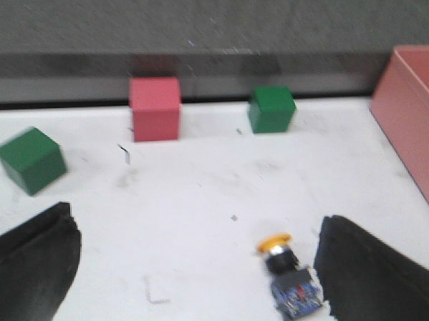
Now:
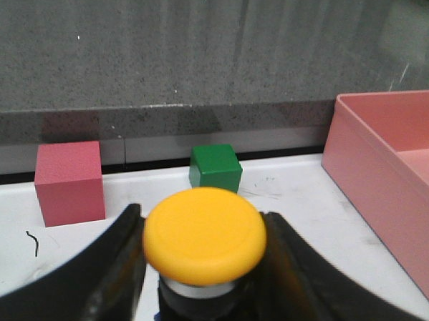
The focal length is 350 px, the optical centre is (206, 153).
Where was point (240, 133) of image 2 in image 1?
[297, 77]
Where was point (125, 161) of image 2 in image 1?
[194, 95]
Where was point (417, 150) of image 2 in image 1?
out of view
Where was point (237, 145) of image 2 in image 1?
[292, 86]
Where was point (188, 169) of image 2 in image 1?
[247, 105]
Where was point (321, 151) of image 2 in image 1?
[370, 96]
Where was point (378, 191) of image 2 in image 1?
[417, 136]
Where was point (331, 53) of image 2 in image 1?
[395, 2]
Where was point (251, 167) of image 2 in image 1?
[302, 106]
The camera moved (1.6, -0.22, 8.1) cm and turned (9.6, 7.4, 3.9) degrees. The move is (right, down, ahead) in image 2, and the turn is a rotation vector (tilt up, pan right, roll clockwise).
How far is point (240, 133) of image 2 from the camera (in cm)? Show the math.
In image 1: (297, 77)
Lens distortion: small
With the camera's turn undone = (297, 77) rotated by (-9.6, -7.4, -3.9) degrees = (245, 134)
Disparity in x = 245 − 240 = 5 px, too small to triangulate
Estimated depth ≈ 44.7 cm
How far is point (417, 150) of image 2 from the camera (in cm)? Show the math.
In image 1: out of view, so can't triangulate
Estimated depth ≈ 53.8 cm
